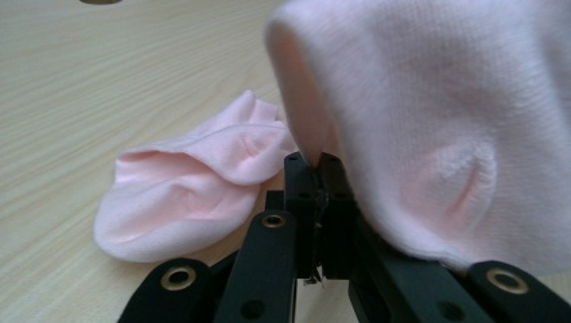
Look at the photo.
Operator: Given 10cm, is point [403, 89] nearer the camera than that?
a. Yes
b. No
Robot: a. Yes
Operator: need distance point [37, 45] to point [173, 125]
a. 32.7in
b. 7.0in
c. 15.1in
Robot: b. 7.0in
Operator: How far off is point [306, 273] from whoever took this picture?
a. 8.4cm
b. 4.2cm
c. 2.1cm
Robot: a. 8.4cm
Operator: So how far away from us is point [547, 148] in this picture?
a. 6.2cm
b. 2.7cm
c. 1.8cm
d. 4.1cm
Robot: a. 6.2cm
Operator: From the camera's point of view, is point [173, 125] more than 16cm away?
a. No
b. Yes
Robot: b. Yes
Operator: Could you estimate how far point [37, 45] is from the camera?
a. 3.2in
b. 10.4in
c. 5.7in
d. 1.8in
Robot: b. 10.4in
